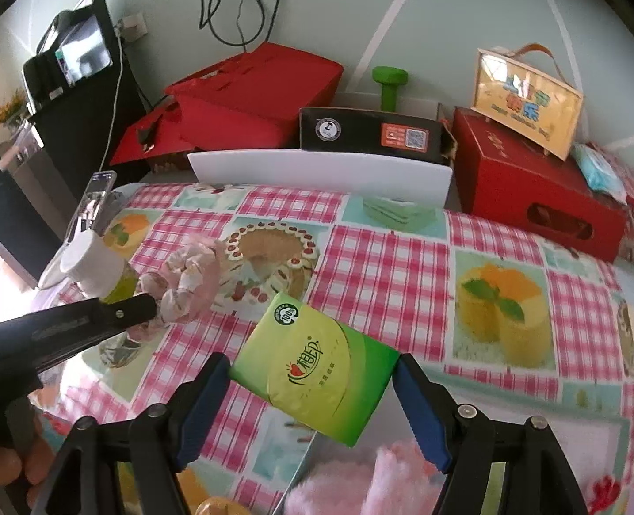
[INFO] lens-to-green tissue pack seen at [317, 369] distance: 10.2 cm
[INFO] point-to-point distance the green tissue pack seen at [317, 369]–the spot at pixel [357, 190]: 28.7 cm
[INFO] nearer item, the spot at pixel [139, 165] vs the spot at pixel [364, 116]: The spot at pixel [364, 116]
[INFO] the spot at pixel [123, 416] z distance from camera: 17.0 cm
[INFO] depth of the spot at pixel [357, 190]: 35.1 cm
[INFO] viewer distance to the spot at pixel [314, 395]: 9.6 cm
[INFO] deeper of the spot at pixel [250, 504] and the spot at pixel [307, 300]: The spot at pixel [307, 300]
